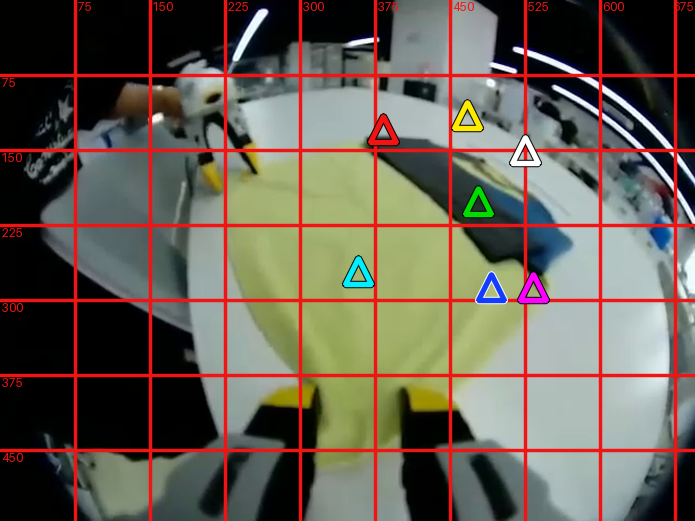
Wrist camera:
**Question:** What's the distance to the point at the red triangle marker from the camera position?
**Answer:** 43cm.

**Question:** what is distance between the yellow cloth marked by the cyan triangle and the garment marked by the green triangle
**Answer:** 19cm.

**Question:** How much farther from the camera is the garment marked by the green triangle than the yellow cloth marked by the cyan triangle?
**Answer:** 7cm.

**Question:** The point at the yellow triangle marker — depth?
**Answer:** 81cm.

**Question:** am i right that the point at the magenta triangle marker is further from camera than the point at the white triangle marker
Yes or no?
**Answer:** No.

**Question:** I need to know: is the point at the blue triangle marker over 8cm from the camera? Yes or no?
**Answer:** Yes.

